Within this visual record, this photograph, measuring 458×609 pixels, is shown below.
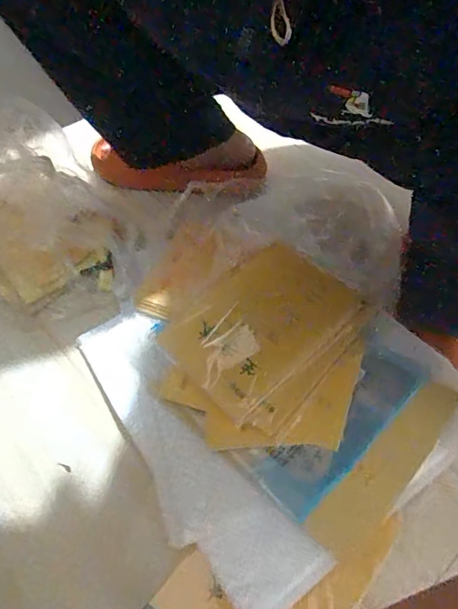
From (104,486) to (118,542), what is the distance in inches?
2.34

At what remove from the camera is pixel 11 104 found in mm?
561

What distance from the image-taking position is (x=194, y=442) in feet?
1.524

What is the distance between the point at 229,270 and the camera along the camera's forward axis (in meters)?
0.554

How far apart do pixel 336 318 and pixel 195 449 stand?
0.660ft

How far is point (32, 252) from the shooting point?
2.008ft

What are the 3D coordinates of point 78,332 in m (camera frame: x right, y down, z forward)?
(-0.182, 0.034, 0.587)

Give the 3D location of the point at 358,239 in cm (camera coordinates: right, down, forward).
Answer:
(15.4, -7.8, 56.1)

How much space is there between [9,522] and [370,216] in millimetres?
503

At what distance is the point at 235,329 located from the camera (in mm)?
520

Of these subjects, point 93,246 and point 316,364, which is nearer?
point 316,364

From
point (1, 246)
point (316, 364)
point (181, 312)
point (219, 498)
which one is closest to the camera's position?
point (219, 498)

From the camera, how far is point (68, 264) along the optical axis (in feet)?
2.018

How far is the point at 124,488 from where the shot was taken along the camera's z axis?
0.480 metres

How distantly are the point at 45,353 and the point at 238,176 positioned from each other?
12.67 inches

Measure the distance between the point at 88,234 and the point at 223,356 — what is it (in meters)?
0.260

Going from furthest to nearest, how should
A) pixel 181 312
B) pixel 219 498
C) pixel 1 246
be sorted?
pixel 1 246, pixel 181 312, pixel 219 498

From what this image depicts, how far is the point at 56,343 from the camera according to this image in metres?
0.585

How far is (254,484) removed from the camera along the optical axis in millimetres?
431

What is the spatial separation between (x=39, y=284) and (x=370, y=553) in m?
0.472

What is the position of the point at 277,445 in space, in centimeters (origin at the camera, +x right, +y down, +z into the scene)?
(4.5, 13.0, 44.3)

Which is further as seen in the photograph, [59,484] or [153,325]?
[153,325]
